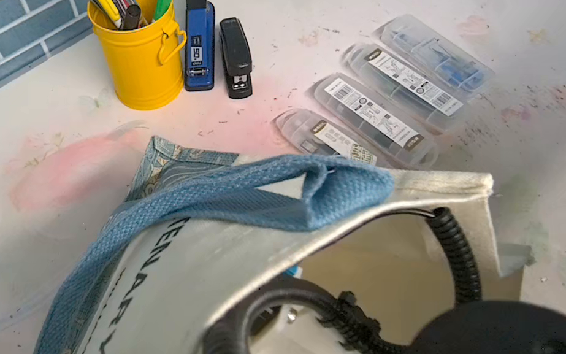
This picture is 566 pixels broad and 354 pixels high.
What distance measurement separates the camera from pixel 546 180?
498 millimetres

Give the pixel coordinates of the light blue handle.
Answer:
(234,198)

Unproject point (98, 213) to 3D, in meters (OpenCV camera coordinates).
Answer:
(-0.201, 0.039, 0.415)

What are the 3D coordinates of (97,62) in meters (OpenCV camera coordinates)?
(-0.256, -0.147, 0.519)

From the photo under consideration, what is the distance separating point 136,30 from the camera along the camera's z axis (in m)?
0.395

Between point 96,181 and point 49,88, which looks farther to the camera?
point 49,88

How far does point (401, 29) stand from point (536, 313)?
50.4cm

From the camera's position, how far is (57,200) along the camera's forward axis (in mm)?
417

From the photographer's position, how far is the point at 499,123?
53.0 cm

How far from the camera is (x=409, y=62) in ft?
1.845

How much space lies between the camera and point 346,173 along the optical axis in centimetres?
13.2

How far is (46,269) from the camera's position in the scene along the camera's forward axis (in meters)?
0.379

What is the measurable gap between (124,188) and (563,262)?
0.420m

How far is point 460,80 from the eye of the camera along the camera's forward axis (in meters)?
0.550

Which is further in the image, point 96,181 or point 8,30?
point 8,30

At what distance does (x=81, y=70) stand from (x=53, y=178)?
0.162 meters

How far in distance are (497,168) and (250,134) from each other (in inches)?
9.97
